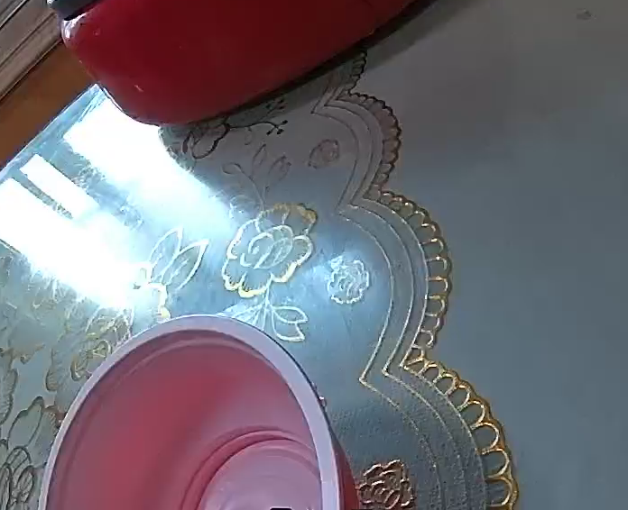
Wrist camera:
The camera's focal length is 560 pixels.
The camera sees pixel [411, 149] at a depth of 26.8 centimetres.
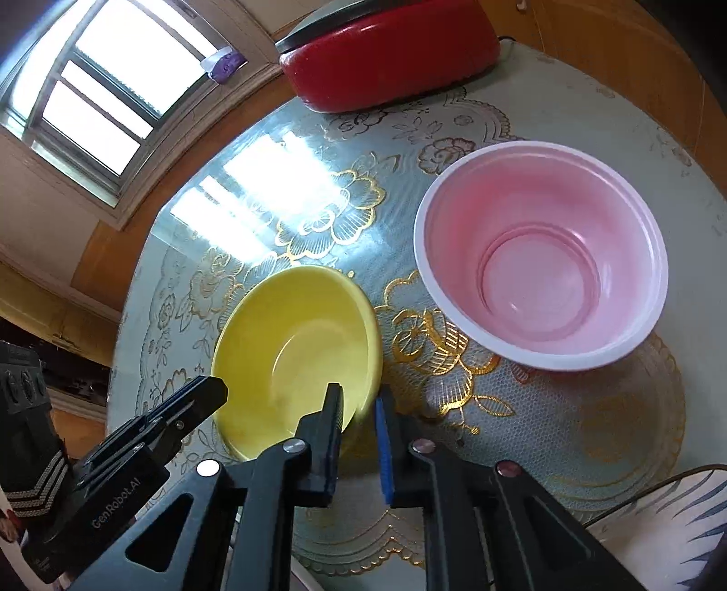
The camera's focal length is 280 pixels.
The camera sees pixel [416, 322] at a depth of 16.4 centimetres.
